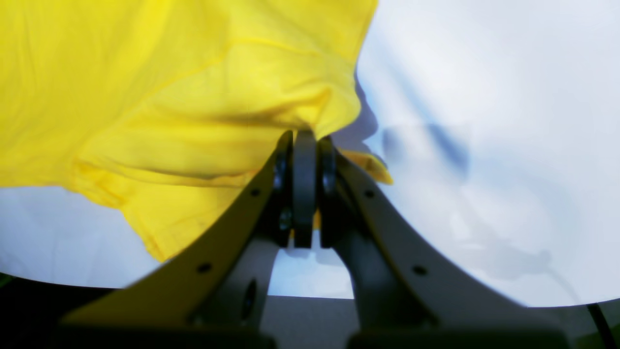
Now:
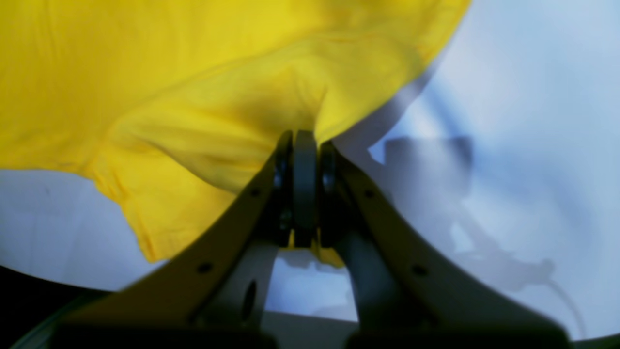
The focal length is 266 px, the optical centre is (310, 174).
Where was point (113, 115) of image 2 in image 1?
[128, 96]
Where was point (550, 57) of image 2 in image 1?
out of view
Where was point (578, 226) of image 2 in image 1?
out of view
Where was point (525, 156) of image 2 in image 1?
[586, 96]
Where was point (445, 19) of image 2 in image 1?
out of view
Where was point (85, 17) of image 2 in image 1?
out of view
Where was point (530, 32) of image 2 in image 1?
out of view
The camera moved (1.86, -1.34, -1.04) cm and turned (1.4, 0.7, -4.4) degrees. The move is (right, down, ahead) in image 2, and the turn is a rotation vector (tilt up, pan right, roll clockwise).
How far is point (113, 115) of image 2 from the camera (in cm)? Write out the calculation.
In image 1: (128, 96)
Lens distortion: small
With the camera's turn undone = (128, 96) rotated by (-1.4, -0.7, 4.4) degrees = (131, 89)
Parallax in y = 89 - 115 = -26 px
Pixels from centre = 89 - 174 = -85 px
Depth = (focal length * move down - pixels from centre * move ahead) / parallax = (266 * (-1.34) - (-85) * (-1.04)) / (-26) = (-356.44 - 88.4) / (-26) = -444.84 / (-26) = 17.1 cm
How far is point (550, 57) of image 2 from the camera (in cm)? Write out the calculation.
In image 1: out of view, so can't triangulate
Depth by eye ≈ 11.6 cm
